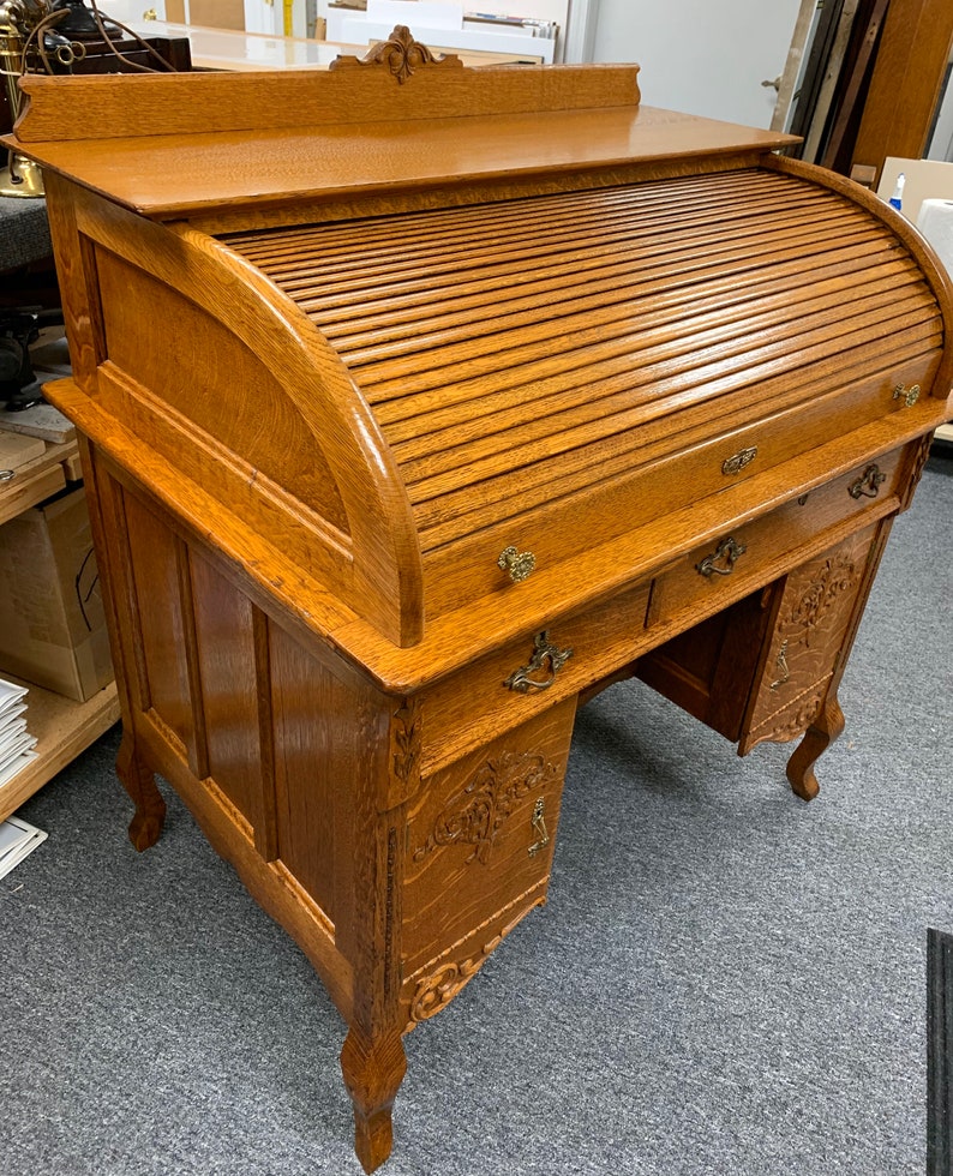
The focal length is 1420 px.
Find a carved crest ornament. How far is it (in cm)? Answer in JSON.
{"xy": [399, 55], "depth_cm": 239.7}
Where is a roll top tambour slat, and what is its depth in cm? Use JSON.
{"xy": [599, 329], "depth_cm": 207.2}
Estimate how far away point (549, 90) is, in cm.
266.5
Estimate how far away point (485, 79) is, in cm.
254.7
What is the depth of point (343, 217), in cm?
205.5
